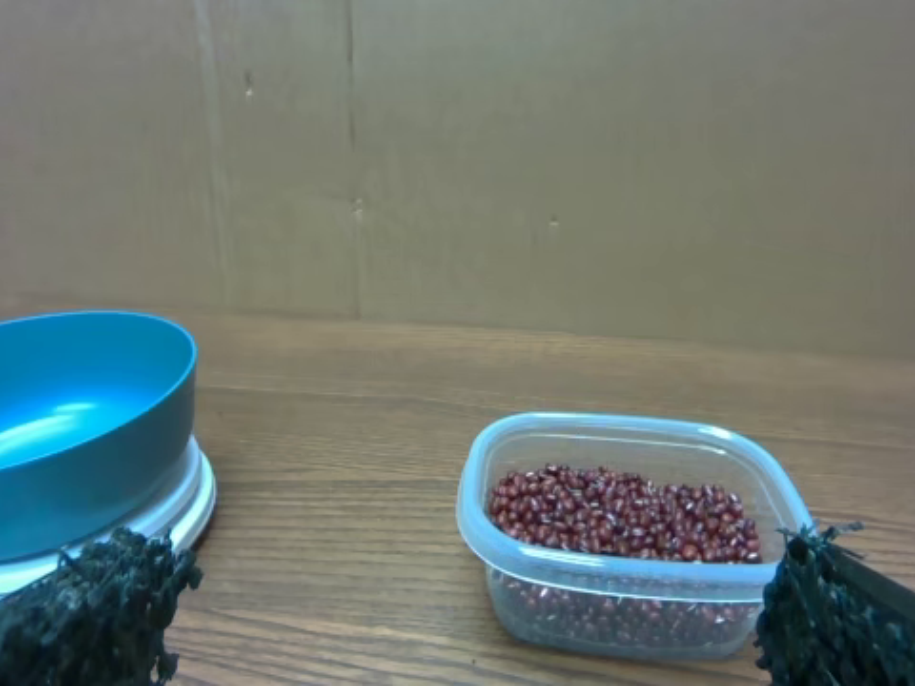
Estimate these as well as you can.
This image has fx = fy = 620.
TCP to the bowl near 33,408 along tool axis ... 0.249m
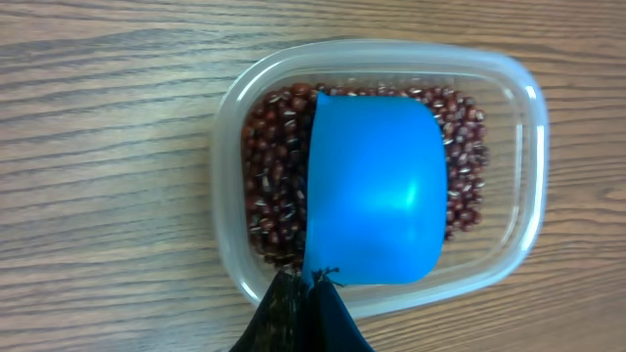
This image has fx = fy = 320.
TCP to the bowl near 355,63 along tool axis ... 0.133m
